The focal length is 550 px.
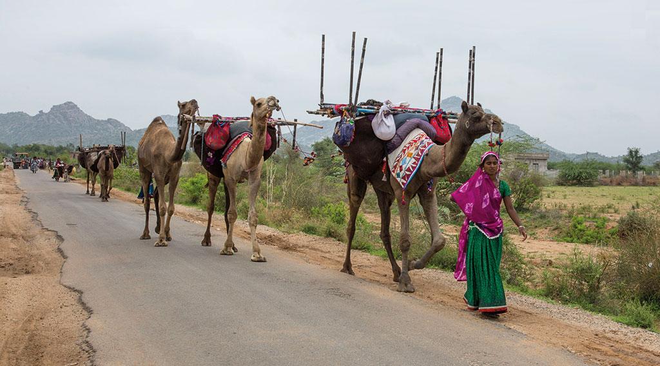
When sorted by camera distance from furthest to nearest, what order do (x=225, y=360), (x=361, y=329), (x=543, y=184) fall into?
(x=543, y=184) → (x=361, y=329) → (x=225, y=360)

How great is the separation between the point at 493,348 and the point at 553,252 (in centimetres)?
1030

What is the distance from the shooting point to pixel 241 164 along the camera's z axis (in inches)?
404

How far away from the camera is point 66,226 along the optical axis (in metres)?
13.7

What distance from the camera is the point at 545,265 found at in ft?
40.4

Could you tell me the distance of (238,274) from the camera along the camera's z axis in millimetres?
8367

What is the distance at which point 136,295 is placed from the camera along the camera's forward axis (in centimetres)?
701

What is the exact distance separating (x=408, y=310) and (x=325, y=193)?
59.2 feet

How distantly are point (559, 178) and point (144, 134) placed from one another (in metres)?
49.8

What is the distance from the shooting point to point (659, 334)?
641cm

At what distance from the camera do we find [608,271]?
29.3 ft

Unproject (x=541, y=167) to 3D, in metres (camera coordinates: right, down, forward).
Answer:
(25.95, -1.94, 67.62)

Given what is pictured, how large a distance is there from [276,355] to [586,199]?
110 feet

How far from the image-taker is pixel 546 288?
337 inches

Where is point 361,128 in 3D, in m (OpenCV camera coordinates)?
(0.47, -0.82, 8.30)

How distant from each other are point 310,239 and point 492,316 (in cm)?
753

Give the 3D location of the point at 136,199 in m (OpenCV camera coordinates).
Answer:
(-9.03, 0.77, 25.73)

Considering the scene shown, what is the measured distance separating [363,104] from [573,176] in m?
51.1

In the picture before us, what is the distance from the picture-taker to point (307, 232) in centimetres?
1467

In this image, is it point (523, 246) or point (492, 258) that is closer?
point (492, 258)

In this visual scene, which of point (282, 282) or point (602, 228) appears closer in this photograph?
point (282, 282)

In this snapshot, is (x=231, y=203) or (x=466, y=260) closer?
(x=466, y=260)

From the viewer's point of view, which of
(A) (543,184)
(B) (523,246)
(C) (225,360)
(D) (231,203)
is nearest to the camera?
(C) (225,360)
